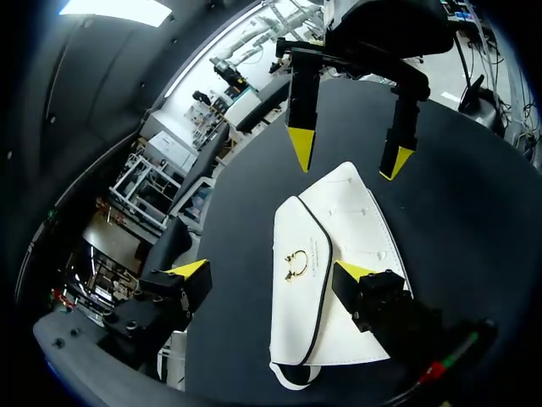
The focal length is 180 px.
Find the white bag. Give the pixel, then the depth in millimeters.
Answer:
(301, 314), 130 millimeters

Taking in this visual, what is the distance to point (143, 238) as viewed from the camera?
2576mm

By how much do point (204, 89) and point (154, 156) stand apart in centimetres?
263.6

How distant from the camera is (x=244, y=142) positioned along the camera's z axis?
4.522 metres

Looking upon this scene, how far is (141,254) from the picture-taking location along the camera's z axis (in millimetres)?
3797

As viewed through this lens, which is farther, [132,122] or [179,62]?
[132,122]

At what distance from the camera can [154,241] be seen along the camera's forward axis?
263.4cm

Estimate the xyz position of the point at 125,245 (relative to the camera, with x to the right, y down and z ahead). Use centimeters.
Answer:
(-385.3, 116.8, 350.7)

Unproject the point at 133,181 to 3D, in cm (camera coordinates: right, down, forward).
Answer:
(-308.8, -44.1, 315.3)

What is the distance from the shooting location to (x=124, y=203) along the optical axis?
7.967ft

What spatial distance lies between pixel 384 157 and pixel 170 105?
6.774 meters

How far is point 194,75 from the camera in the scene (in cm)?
434.9

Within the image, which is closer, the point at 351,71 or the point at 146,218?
the point at 351,71

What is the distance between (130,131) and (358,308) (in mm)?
6331

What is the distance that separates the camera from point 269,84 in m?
1.972

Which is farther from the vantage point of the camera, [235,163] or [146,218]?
[146,218]

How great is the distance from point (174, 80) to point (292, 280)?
6320 millimetres

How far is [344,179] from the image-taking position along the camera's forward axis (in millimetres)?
188
